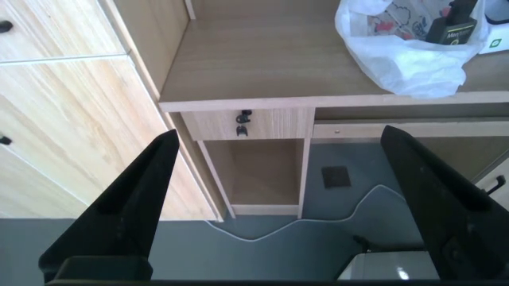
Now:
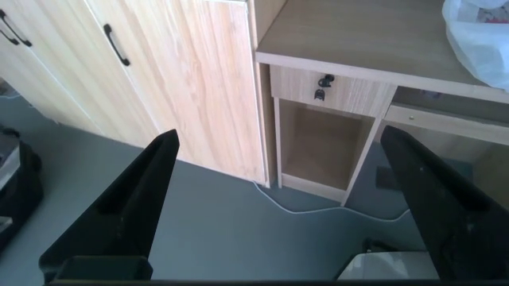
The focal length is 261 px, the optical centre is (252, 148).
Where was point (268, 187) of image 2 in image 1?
[221, 221]
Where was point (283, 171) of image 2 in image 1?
[232, 202]
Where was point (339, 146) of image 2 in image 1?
[281, 160]
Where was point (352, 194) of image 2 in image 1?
[305, 204]
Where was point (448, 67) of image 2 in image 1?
[356, 80]
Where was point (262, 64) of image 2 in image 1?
[171, 113]
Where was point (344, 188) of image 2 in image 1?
[297, 202]
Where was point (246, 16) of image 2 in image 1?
[134, 68]
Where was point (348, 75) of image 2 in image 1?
[265, 107]
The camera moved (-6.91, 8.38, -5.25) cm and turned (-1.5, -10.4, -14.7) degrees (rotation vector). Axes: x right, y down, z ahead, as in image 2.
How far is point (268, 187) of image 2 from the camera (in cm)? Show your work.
Same point in image 1: (221, 221)
Lens distortion: small
Corrected for the turn = (221, 221) rotated by (1.5, 10.4, 14.7) degrees = (252, 209)
Parallax in y = 209 - 187 = 22 px
Pixels from centre = 209 - 148 = 61 px
Depth = (focal length * move down - pixels from centre * move ahead) / parallax = (261 * 8.38 - 61 * (-5.25)) / 22 = (2187.18 - (-320.25)) / 22 = 2507.43 / 22 = 114.0 cm
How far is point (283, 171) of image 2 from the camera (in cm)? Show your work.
Same point in image 1: (232, 202)
Lens distortion: small
Corrected for the turn = (232, 202) rotated by (1.5, 10.4, 14.7) degrees = (267, 194)
Parallax in y = 194 - 171 = 23 px
Pixels from centre = 194 - 148 = 46 px
Depth = (focal length * move down - pixels from centre * move ahead) / parallax = (261 * 8.38 - 46 * (-5.25)) / 23 = (2187.18 - (-241.5)) / 23 = 2428.68 / 23 = 105.6 cm
